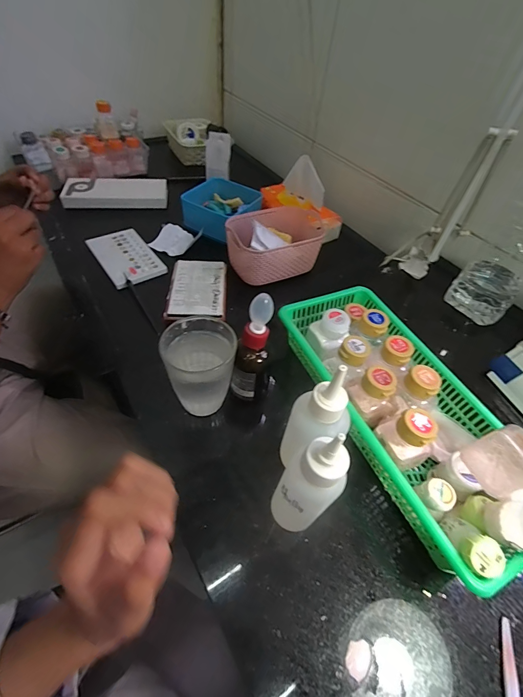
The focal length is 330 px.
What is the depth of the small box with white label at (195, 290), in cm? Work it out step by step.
Endpoints: (168, 291), (226, 291)
True size ≈ 9.9 cm
Apparent size = 226 - 168 = 58 px
Distance from the camera = focal length × true size / apparent size = 330 × 9.9 / 58 = 56.3 cm
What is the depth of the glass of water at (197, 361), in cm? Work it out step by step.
Endpoints: (199, 316), (199, 417)
True size ≈ 9.8 cm
Apparent size = 417 - 316 = 101 px
Distance from the camera = focal length × true size / apparent size = 330 × 9.8 / 101 = 32.0 cm
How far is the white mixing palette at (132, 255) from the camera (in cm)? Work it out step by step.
Endpoints: (85, 240), (167, 272)
True size ≈ 16.3 cm
Apparent size = √((167 - 85)² + (272 - 240)²) = 88 px
Distance from the camera = focal length × true size / apparent size = 330 × 16.3 / 88 = 61.1 cm
